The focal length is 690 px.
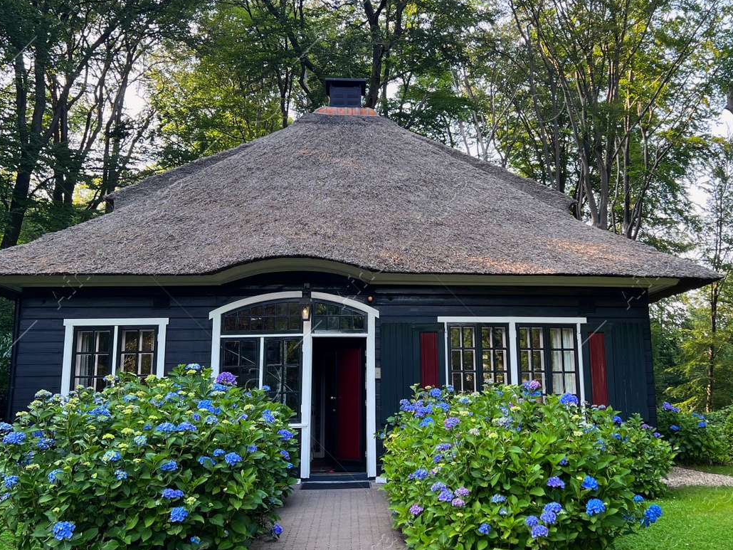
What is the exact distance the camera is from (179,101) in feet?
78.8

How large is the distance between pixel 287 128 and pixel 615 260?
8.07 m

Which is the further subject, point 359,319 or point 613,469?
point 359,319

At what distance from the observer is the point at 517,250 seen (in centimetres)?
1042

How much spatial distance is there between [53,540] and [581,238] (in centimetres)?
902

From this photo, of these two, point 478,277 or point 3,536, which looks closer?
point 3,536

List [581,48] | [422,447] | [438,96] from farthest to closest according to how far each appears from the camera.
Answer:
[438,96] → [581,48] → [422,447]

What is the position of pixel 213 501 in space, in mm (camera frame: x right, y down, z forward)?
(-1083, 1603, 5090)

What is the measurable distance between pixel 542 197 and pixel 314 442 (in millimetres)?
7126

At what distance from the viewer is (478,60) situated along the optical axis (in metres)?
22.0

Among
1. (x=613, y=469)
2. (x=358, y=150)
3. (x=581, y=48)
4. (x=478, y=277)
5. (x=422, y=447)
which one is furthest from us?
(x=581, y=48)

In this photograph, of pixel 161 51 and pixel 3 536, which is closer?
pixel 3 536

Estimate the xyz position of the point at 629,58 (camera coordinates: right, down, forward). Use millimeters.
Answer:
(7294, -5998, 18659)

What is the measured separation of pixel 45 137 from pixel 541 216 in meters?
14.0

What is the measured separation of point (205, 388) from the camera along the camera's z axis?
660cm

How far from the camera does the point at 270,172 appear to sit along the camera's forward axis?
12848 millimetres

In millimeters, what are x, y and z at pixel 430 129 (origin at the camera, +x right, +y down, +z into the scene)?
(2149, -4846, 22739)

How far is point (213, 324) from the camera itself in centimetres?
1017

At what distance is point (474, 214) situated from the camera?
11762 mm

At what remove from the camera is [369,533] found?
6839mm

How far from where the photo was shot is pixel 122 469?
4.82 m

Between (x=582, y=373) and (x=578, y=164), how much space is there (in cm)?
1270

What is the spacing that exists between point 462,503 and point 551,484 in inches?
26.0
